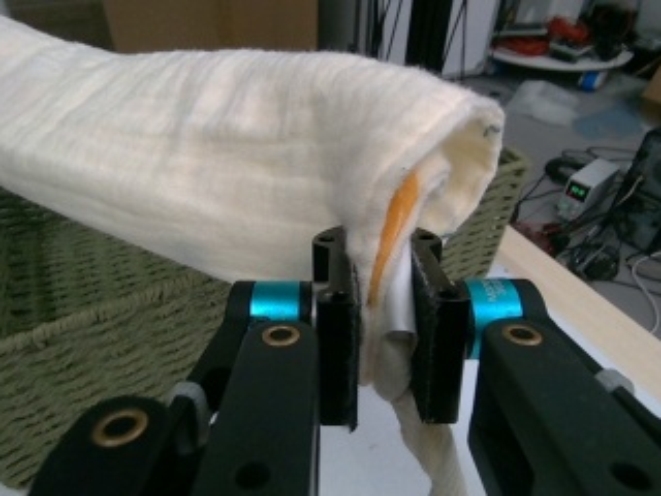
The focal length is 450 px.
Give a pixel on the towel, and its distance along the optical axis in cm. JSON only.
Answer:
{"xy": [158, 133], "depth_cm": 16.2}

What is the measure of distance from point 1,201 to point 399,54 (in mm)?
1155

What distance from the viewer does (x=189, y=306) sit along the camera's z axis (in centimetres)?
24.0

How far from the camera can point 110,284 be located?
1.248 ft

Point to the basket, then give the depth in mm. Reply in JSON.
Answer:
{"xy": [44, 311], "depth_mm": 357}

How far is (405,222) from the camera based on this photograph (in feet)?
0.312

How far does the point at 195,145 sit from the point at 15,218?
1.180 ft

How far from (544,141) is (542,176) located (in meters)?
0.320

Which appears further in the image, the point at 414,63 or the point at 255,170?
the point at 414,63

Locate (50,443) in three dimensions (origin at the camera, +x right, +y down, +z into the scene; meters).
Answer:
(-0.157, 0.110, 0.249)

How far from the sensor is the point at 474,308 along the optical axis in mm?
77

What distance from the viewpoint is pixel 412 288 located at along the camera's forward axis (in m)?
0.091

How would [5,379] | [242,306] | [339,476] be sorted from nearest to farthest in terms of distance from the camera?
1. [242,306]
2. [5,379]
3. [339,476]

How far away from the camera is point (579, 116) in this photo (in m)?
2.218

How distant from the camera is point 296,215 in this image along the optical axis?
5.50 inches

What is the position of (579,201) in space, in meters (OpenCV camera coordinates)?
(0.814, -0.152, 1.470)

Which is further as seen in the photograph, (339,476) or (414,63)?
(414,63)

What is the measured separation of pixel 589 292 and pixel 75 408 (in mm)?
417

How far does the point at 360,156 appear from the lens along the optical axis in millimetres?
103
